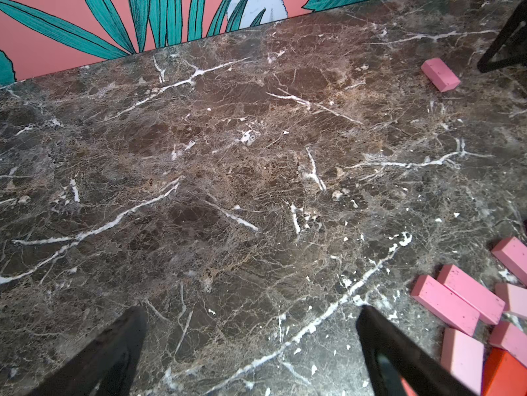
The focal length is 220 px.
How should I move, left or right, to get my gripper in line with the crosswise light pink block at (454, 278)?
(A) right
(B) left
(A)

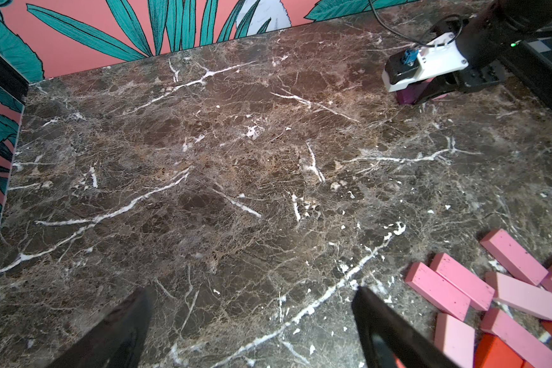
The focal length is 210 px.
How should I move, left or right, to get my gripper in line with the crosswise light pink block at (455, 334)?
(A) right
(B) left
(A)

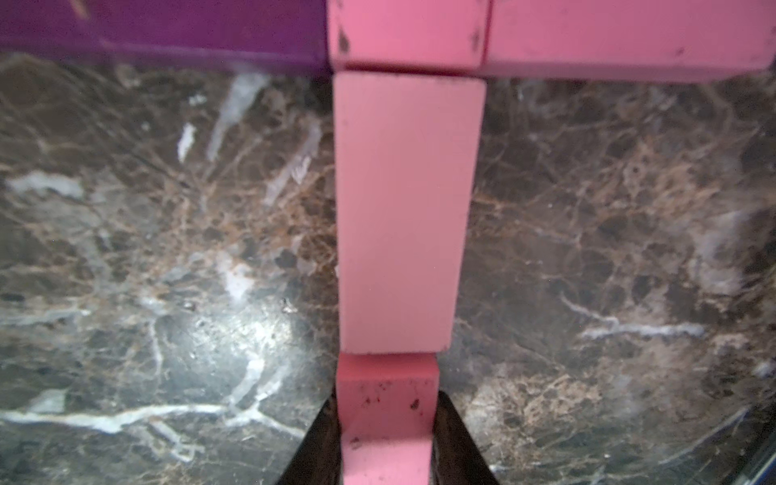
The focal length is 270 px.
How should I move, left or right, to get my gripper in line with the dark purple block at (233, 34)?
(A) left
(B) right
(A)

